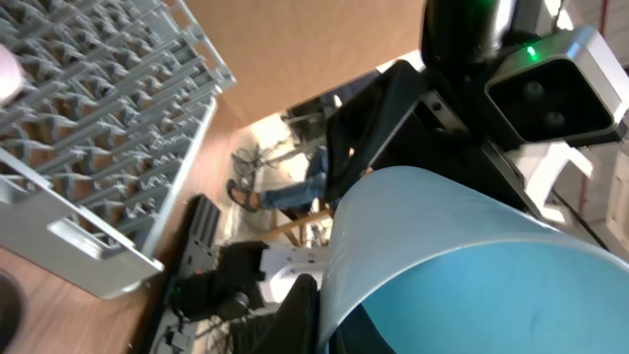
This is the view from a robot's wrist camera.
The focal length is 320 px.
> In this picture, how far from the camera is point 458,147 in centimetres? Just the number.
18.8
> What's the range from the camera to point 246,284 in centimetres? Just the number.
40.2
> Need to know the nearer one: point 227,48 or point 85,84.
point 85,84
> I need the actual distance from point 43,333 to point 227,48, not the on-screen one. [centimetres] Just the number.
65.4
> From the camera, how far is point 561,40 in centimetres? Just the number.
14.7
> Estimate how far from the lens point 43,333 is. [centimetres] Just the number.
32.0
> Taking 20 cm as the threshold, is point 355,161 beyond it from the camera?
Nope.
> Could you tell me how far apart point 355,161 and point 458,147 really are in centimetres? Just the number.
8.0
